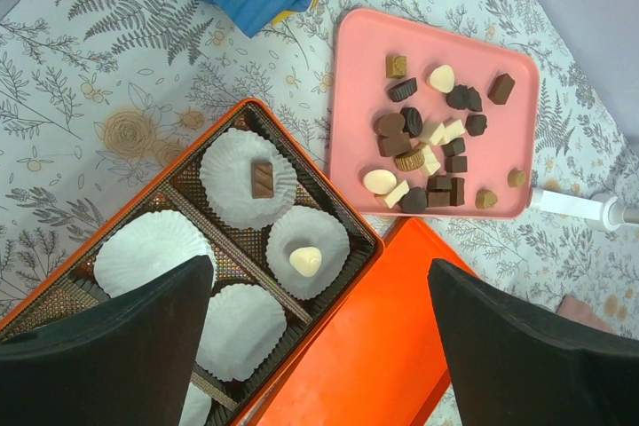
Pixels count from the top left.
1. Along the approach axis only, how far from the fingertips to the chocolate at pixel (x=402, y=90)?
1: 8.8 cm 2: 30.0 cm 3: 4.8 cm 4: 16.2 cm
2: 30.0 cm
2. How far is it from the fingertips to the rounded-square pink tray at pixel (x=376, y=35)?
1: 35.9 cm 2: 18.2 cm 3: 9.2 cm
1: 35.9 cm
3. In the approach direction, what's the distance between the fingertips and the lid?
1: 57.8 cm 2: 6.6 cm 3: 13.6 cm 4: 28.1 cm
2: 6.6 cm
4. Say whether the arm needs to shift left or right to align with the chocolate at pixel (x=402, y=90).
1: left 2: right
2: right
5. How far to the left or right of where the gripper is pointing is the lid?
1: right 4.9 cm 2: left 4.9 cm
1: right 4.9 cm
